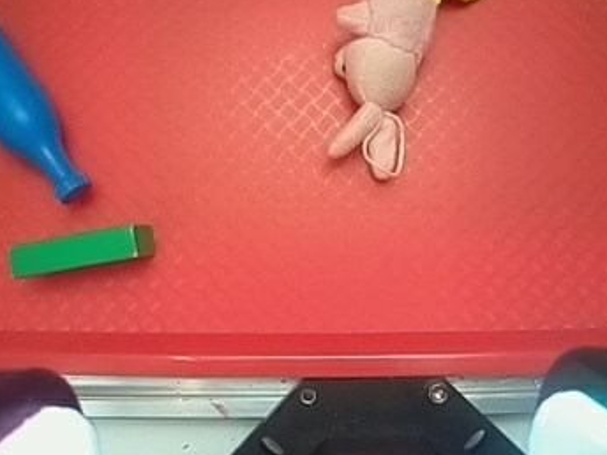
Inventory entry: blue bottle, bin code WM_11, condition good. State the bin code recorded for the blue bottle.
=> WM_11
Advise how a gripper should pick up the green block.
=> Grip across its narrow sides, near the middle
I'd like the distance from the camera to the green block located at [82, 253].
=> around 28 cm
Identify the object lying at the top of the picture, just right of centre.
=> It is a pale pink plush toy that looks like a bunny.
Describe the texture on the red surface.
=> Raised criss-cross weave pattern
